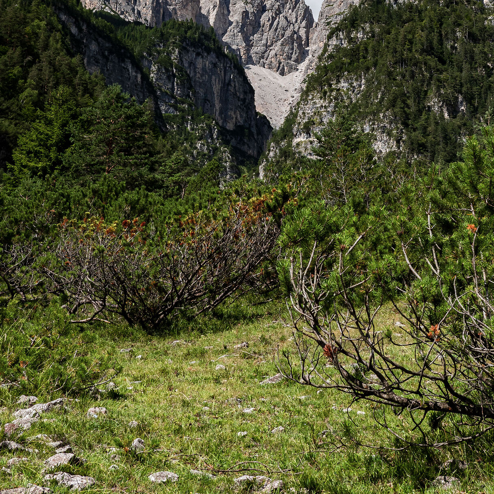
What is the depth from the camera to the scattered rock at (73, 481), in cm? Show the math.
Edges: (44, 475), (93, 485)
True size parallel to the image plane ≈ 26.6 cm
Size in pixels = √((93 − 44)² + (485 − 475)²) = 50 px
Focal length ≈ 1120 px
Depth = focal length × true size ÷ size in pixels = 1120 × 26.6 ÷ 50 = 595.8 cm
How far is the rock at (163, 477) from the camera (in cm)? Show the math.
Edges: (148, 478), (178, 475)
True size parallel to the image plane ≈ 16.8 cm
Size in pixels = √((178 − 148)² + (478 − 475)²) = 30 px
Depth = focal length × true size ÷ size in pixels = 1120 × 16.8 ÷ 30 = 627.2 cm
